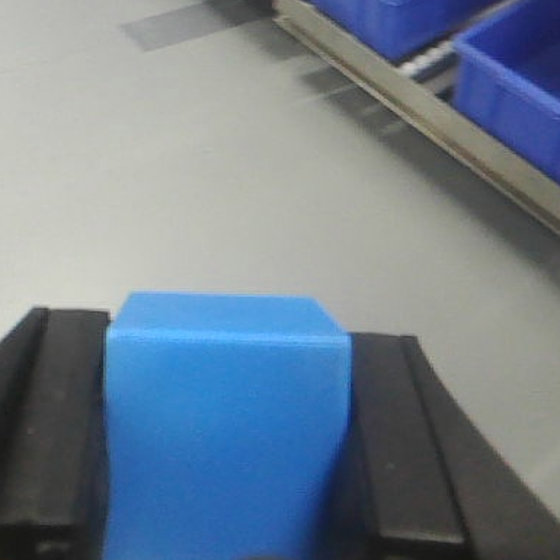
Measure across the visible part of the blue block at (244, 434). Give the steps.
True size ~ 3.6 cm
Edge pixels: (107, 432), (345, 437)
Size in pixels = sqrt((345 - 107)**2 + (437 - 432)**2) = 238 px
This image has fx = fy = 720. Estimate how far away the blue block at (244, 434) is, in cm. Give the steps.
Distance from the camera = focal length * true size / size in pixels = 720 * 3.6 / 238 = 10.9 cm
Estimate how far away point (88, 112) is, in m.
1.629
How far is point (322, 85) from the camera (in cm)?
176.5
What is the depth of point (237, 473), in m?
0.114
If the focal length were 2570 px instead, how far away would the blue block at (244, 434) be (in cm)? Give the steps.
Distance from the camera = focal length * true size / size in pixels = 2570 * 3.6 / 238 = 38.9 cm
